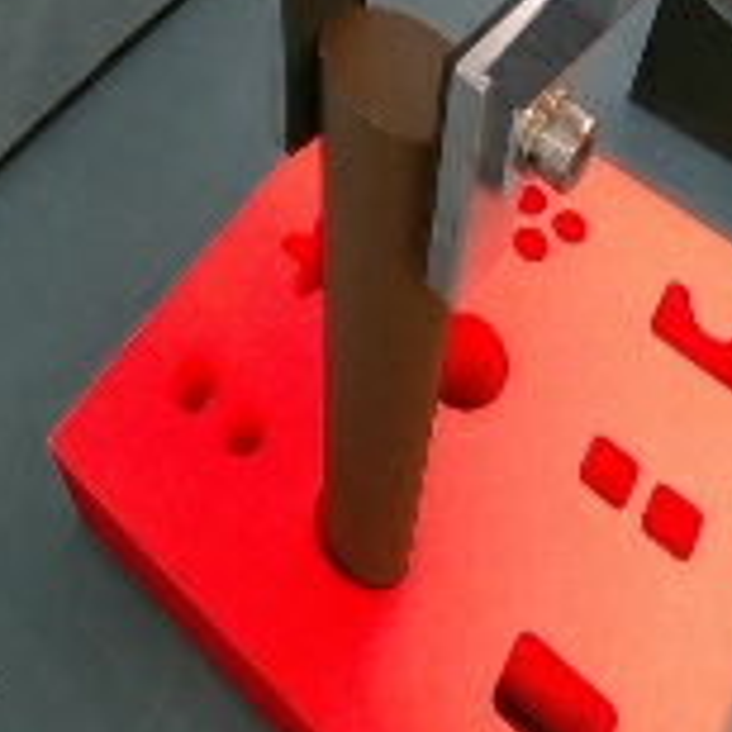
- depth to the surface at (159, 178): 389 mm.
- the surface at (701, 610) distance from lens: 255 mm.
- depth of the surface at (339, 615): 247 mm.
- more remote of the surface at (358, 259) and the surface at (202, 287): The surface at (202, 287).
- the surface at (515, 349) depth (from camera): 296 mm.
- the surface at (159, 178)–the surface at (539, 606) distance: 255 mm.
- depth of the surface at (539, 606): 253 mm.
